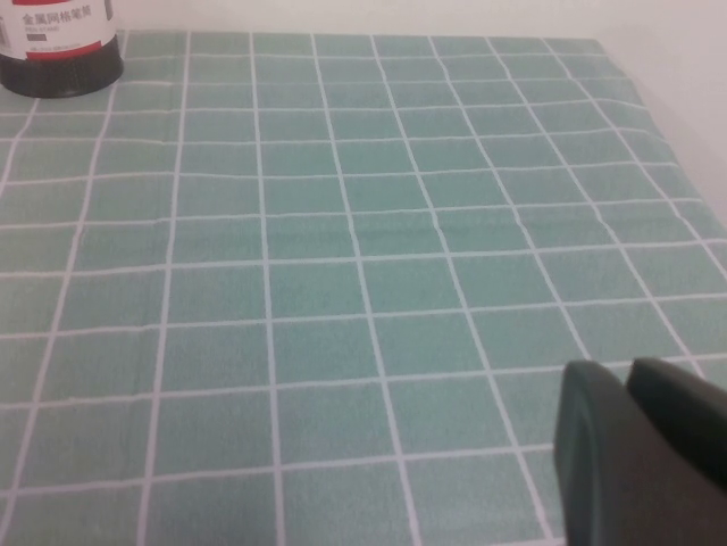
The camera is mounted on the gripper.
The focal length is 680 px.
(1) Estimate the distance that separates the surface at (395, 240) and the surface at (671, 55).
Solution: 39.2 cm
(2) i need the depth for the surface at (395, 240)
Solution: 37.8 cm
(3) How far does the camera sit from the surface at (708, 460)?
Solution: 7.9 cm
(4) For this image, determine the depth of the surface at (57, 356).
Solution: 30.0 cm
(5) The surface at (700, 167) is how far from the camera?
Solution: 66.8 cm
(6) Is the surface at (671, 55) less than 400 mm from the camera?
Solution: no
